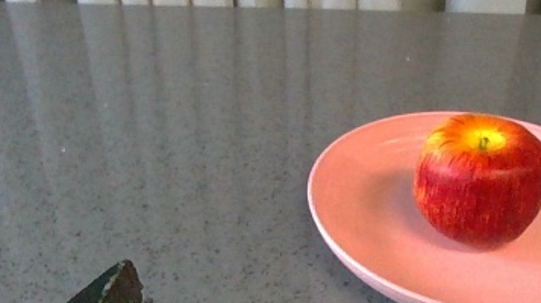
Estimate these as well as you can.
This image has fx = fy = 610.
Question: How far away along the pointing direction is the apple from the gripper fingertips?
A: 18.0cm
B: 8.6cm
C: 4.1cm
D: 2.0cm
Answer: A

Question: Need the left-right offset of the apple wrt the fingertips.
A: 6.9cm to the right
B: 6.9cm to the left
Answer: A

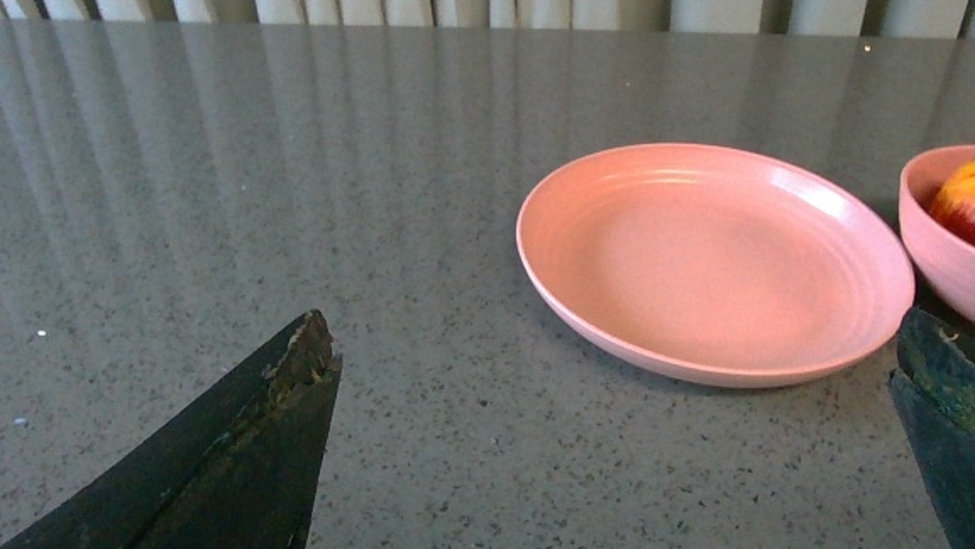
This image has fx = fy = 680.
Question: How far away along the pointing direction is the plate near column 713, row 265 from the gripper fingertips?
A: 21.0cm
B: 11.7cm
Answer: A

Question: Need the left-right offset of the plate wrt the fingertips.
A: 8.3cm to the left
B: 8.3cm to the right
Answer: B

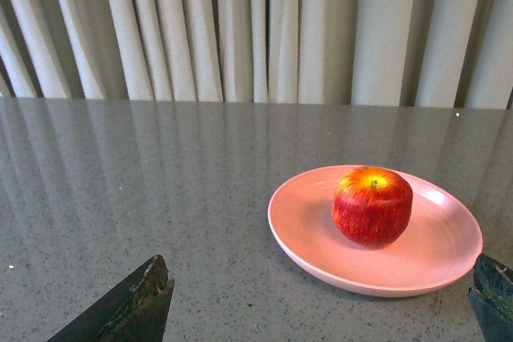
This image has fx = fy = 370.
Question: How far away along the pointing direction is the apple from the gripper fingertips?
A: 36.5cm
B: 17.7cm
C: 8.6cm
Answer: B

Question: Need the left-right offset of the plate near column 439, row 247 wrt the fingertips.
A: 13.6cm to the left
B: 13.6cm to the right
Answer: B

